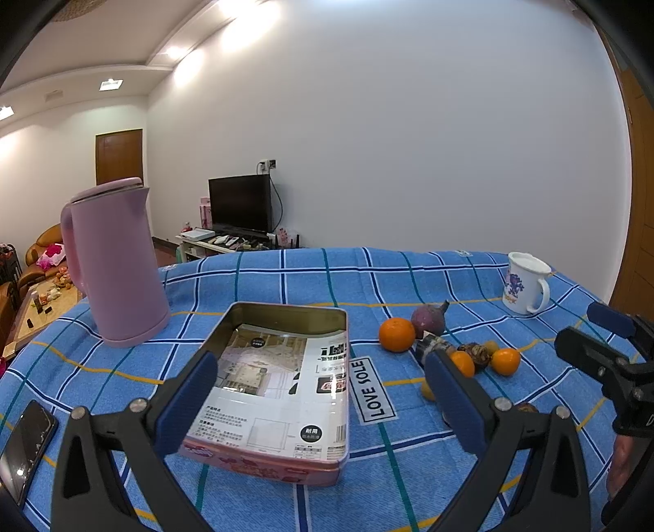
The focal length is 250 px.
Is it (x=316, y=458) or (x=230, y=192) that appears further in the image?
(x=230, y=192)

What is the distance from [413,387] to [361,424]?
0.244 ft

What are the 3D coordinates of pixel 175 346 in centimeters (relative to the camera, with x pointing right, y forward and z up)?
(-19.5, 28.9, -9.0)

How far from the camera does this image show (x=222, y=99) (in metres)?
1.796

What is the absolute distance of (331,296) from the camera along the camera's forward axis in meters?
0.395

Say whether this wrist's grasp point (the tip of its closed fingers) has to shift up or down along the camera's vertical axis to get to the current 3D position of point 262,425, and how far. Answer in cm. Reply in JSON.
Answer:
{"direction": "down", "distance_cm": 9.8}

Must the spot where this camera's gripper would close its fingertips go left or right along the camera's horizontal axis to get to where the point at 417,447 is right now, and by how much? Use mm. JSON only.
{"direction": "right", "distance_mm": 85}

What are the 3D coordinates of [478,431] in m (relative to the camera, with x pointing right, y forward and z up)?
(0.051, 0.057, -0.049)

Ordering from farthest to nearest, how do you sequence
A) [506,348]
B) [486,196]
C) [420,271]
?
[486,196]
[420,271]
[506,348]

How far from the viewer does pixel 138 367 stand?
0.792ft

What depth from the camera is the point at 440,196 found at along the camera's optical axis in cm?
120.7

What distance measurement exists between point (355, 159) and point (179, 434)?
62.03 inches

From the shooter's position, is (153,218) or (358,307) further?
(153,218)

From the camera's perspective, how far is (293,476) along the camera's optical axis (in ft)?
0.457

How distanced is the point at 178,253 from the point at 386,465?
2.771 metres

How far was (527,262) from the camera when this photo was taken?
35.6 cm

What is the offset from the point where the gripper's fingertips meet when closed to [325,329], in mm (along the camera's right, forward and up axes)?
(7, 190, -29)

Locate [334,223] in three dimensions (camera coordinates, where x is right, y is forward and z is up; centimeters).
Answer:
(9.8, 163.5, 37.5)

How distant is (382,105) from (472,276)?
49.43 inches

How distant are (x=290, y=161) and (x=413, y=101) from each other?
95.5 cm

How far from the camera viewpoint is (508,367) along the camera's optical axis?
0.741 feet

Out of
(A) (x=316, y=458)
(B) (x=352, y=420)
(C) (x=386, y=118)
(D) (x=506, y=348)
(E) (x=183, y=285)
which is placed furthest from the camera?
(C) (x=386, y=118)

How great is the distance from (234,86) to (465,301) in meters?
2.436

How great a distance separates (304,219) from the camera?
1757 millimetres

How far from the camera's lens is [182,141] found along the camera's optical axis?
232.5 cm

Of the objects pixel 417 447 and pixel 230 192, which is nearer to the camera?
pixel 417 447

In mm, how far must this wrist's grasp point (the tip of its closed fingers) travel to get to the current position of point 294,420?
123
